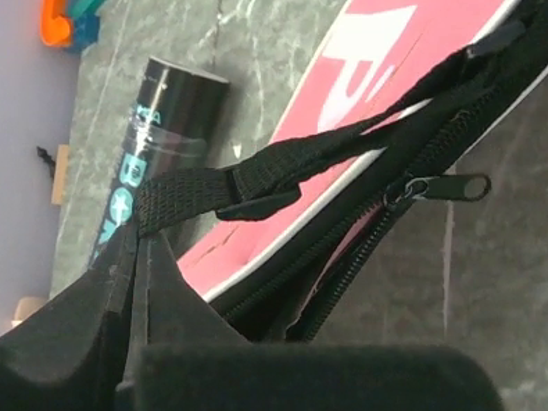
Q: Which is closer to where the photo was taken from, pixel (x=156, y=100) or pixel (x=74, y=189)?
A: Pixel (x=156, y=100) is closest.
Q: Which is closer to where the photo was taken from, pixel (x=437, y=261) or pixel (x=326, y=218)?
A: Pixel (x=326, y=218) is closest.
Q: Which is closer to where the photo was taken from, pixel (x=78, y=333) or pixel (x=530, y=407)?
A: Pixel (x=78, y=333) is closest.
Q: Need depth of pixel (x=38, y=263) from the camera. Measure in centimeters. A rough figure will do.
A: Maybe 73 cm.
Q: distance pixel (x=38, y=263) and pixel (x=156, y=100)
Measure in centimeters. A rough figure will do.
A: About 38 cm, straight-line.
